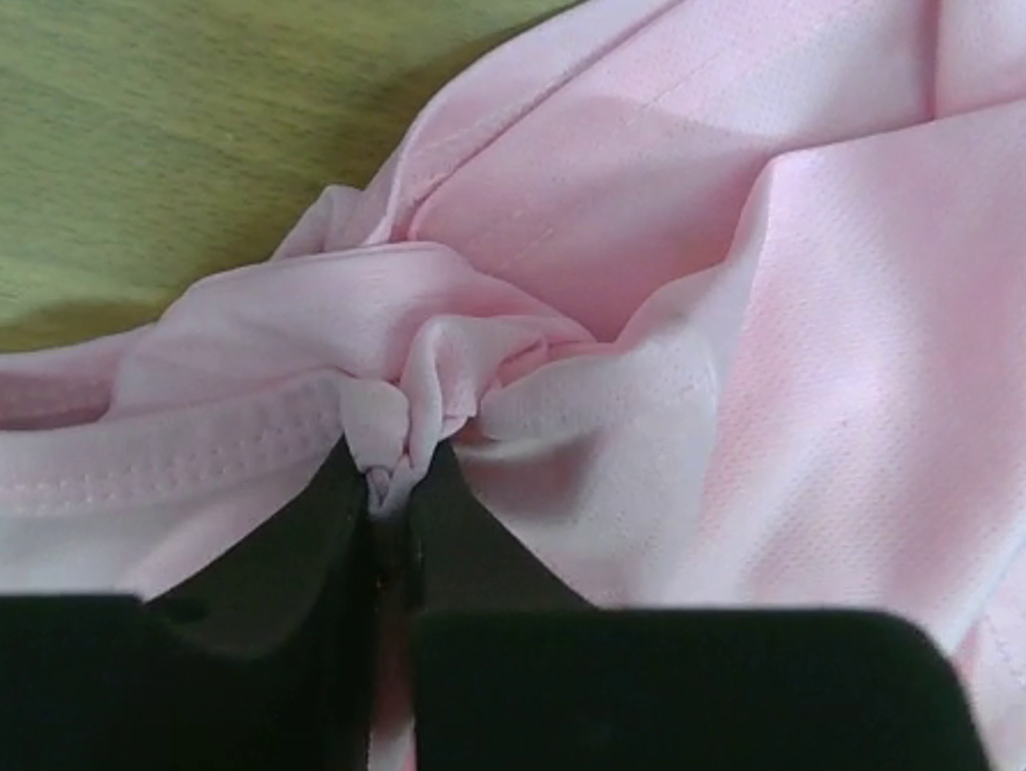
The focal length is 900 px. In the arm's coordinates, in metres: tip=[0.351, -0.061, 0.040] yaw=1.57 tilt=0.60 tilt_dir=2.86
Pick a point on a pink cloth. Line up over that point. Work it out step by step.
Pink cloth: at (757, 272)
Where the gripper would land: (376, 388)
Offset right in the picture ≈ 0.067 m
Offset up in the picture ≈ 0.024 m
Picture right, in the arm's axes = (cos(yaw), sin(yaw)) = (cos(1.57), sin(1.57)) = (0.001, 1.000)
Picture up, in the arm's axes = (-sin(yaw), cos(yaw)) = (-1.000, 0.001)
Move = offset right × picture right + offset up × picture up = 0.067 × (0.001, 1.000) + 0.024 × (-1.000, 0.001) = (-0.024, 0.067) m
Target = tip + move = (0.351, -0.061) + (-0.024, 0.067) = (0.327, 0.006) m
Length of the move = √((-0.024)² + 0.067²) = 0.071 m
Already lined up (within 0.02 m)? 0.071 ≥ 0.02, so no
